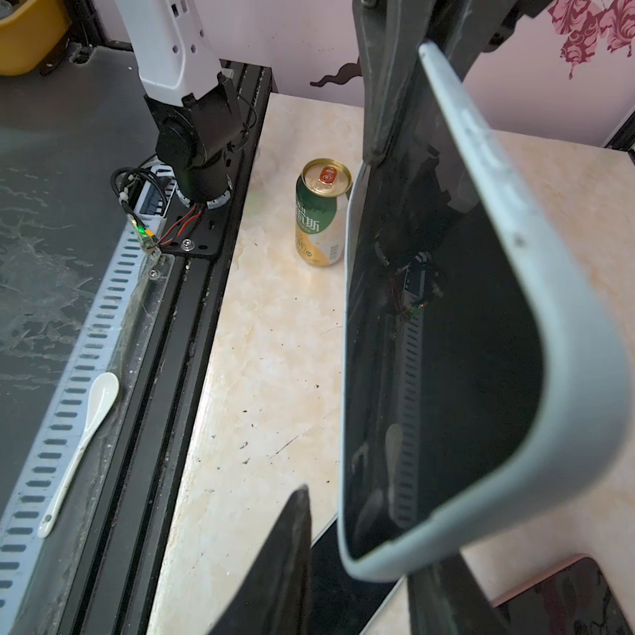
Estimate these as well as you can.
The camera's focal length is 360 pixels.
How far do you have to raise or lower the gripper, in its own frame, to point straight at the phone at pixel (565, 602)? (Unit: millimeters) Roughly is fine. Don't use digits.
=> Down two hundred eighty-one millimetres.
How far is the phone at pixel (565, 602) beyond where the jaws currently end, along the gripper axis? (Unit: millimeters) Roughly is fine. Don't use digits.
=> One hundred six millimetres.
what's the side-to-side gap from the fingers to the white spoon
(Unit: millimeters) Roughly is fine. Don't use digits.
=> Left two hundred thirty-five millimetres.
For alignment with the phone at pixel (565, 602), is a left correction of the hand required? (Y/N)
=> N.
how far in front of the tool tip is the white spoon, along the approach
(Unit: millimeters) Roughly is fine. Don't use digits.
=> Two hundred six millimetres.
